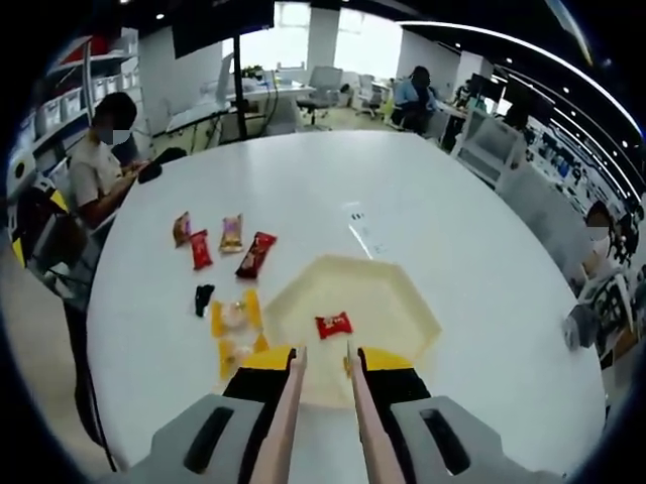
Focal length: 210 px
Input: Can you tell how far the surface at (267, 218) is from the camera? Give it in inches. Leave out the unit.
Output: 15.1
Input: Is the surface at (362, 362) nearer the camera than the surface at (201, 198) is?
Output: yes
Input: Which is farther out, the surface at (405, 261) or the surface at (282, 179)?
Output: surface at (282, 179)
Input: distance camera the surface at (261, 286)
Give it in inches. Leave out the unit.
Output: 11.5
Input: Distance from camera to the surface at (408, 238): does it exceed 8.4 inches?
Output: yes
